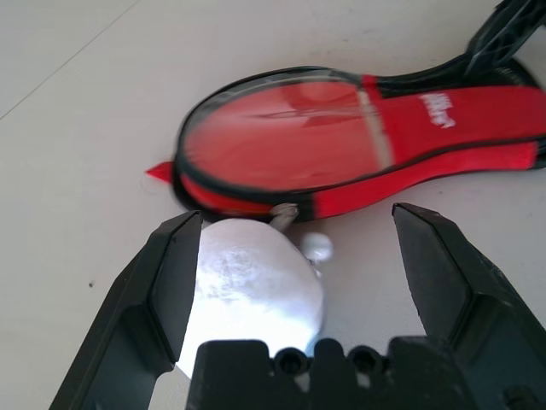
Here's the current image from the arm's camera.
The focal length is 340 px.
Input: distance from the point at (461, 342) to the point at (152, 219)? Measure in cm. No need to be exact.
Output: 23 cm.
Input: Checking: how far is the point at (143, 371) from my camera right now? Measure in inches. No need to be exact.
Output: 3 in.
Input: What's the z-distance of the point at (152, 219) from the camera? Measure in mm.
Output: 267 mm.
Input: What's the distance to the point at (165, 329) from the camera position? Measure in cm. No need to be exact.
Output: 8 cm.
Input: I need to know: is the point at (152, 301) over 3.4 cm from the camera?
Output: Yes.
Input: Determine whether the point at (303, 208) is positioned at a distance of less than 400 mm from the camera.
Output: Yes.
